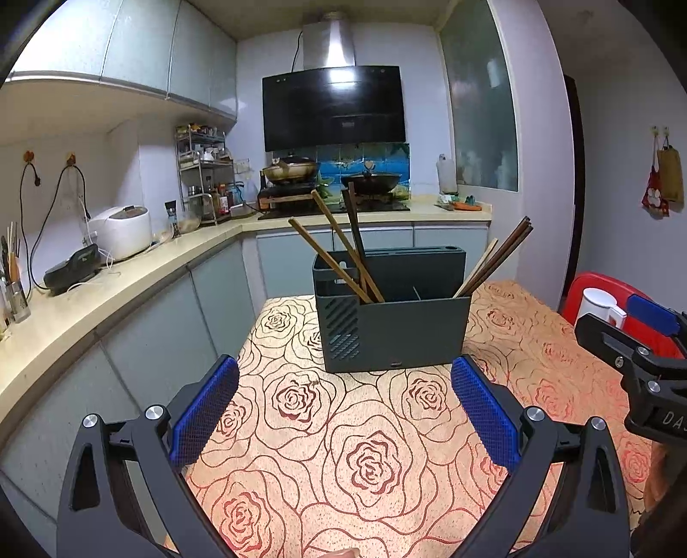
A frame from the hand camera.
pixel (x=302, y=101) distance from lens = 128.6 cm
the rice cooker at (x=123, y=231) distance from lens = 72.3 cm
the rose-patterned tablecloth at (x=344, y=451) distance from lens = 24.9 cm
